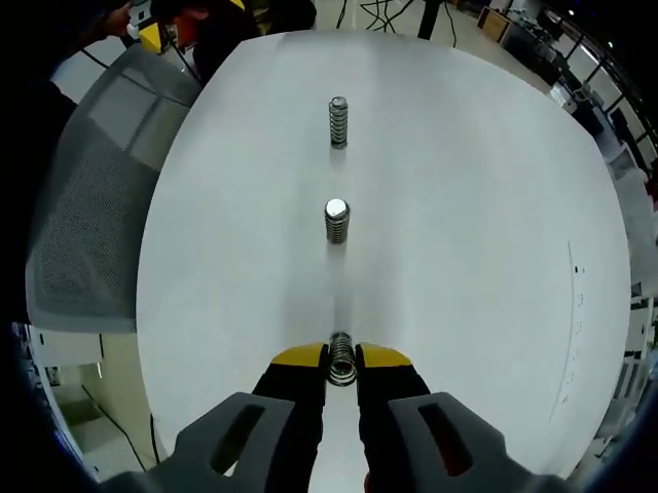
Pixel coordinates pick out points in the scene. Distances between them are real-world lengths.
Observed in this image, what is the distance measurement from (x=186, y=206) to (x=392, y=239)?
207mm

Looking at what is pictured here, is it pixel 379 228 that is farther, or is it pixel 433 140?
pixel 433 140

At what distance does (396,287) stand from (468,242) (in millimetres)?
83

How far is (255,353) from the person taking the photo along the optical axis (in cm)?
15.8

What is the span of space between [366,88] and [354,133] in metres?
0.087

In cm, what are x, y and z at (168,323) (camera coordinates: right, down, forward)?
(-17.0, 7.3, 16.1)

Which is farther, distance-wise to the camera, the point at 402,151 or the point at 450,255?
the point at 402,151

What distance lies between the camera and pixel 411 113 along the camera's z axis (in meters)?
0.209

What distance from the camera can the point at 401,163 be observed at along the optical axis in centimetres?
19.3

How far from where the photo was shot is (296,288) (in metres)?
0.170

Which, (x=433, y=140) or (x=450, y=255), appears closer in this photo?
(x=450, y=255)

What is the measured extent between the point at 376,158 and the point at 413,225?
0.074 meters

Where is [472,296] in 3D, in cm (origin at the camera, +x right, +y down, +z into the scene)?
(12.2, 4.1, 16.7)

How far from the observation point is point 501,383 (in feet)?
0.483

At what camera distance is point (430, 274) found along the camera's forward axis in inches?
6.76

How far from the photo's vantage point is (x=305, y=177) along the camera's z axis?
0.622ft

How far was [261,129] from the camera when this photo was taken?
203 mm

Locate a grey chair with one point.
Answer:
[92,205]
